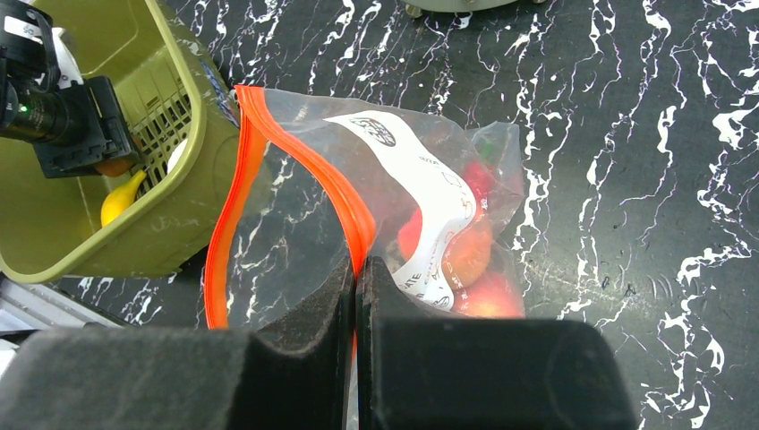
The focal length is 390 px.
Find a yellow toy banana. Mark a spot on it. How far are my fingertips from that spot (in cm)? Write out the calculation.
Where the fingertips would meet: at (358, 263), depth ≈ 14.9 cm
Yellow toy banana: at (119, 199), depth ≈ 53.1 cm
Forward = object depth − fingertip depth = 53.1 − 14.9 = 38.2 cm
Right of the fingertips ≈ -35.2 cm
Down from the fingertips ≈ -4.4 cm
Distance = √(forward² + right² + down²) = √(38.2² + (-35.2)² + (-4.4)²) = 52.1 cm
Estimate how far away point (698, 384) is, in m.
0.34
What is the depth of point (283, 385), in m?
0.05
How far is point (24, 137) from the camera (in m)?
0.37
